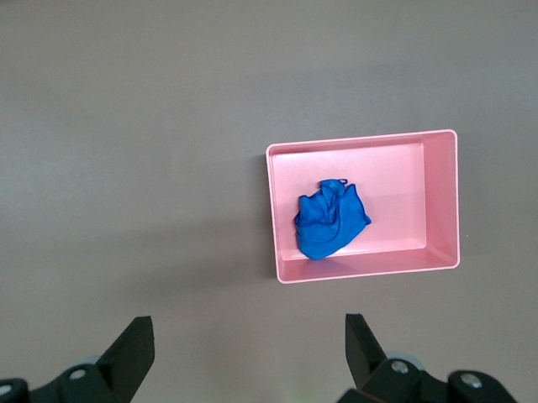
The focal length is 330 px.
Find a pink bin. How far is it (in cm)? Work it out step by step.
Location: (404, 174)
Endpoints: (272, 214), (458, 199)
Apparent size = sqrt((458 - 272)**2 + (214 - 199)**2) = 187 px
True size ~ 33.7 cm
Depth = focal length * true size / apparent size = 330 * 33.7 / 187 = 59.5 cm
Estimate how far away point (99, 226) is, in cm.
65.5
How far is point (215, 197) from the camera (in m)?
0.648
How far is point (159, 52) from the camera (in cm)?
61.4
